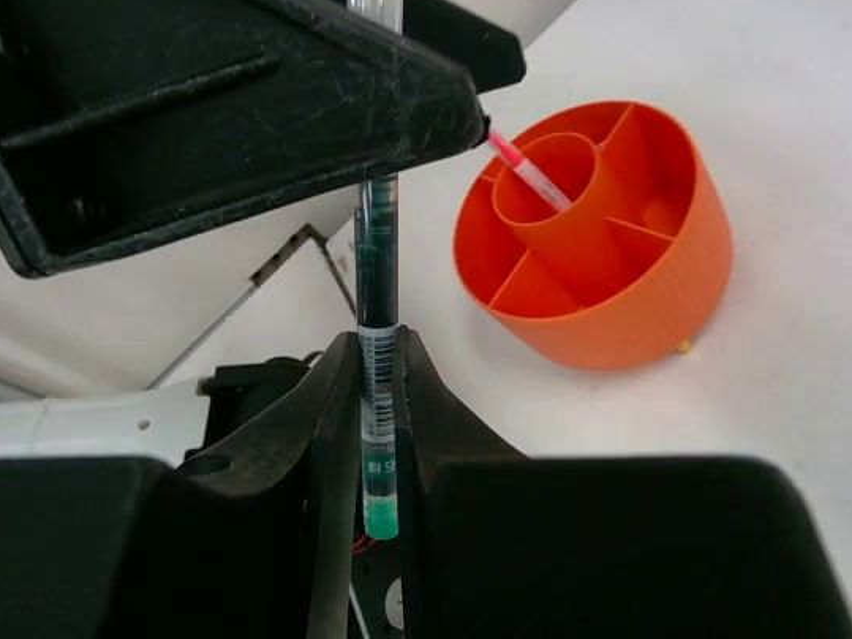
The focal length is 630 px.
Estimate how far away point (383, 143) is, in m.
0.107
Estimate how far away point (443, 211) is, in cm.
56.1
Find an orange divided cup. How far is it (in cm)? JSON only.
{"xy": [633, 171], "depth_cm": 37.5}
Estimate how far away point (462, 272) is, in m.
0.372
